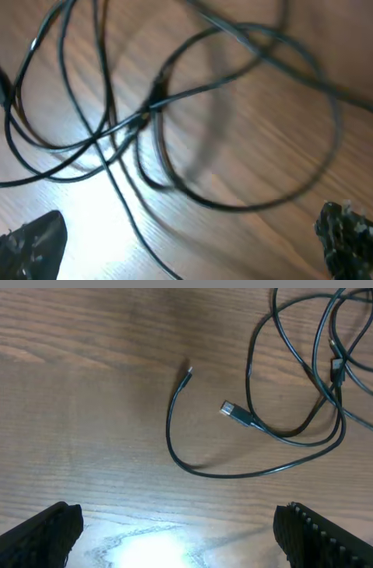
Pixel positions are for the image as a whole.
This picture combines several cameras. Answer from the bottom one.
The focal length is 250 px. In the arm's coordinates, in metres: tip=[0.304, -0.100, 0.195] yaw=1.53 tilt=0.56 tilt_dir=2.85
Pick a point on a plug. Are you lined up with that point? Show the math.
Plug: pixel (235, 412)
Spot straight below the gripper: (152, 472)
Gap right in the picture ≈ 0.100 m
Gap up in the picture ≈ 0.074 m
Picture right, in the arm's axes = (cos(yaw), sin(yaw)) = (cos(1.53), sin(1.53)) = (0.041, 0.999)
Picture up, in the arm's axes = (-sin(yaw), cos(yaw)) = (-0.999, 0.041)
Move = gap right × picture right + gap up × picture up = 0.100 × (0.041, 0.999) + 0.074 × (-0.999, 0.041) = (-0.070, 0.103) m
Target = tip + move = (0.304, -0.100) + (-0.070, 0.103) = (0.234, 0.003) m
Length of the move = √((-0.070)² + 0.103²) = 0.125 m
Lined up (within 0.02 m)? 0.125 ≥ 0.02, so no
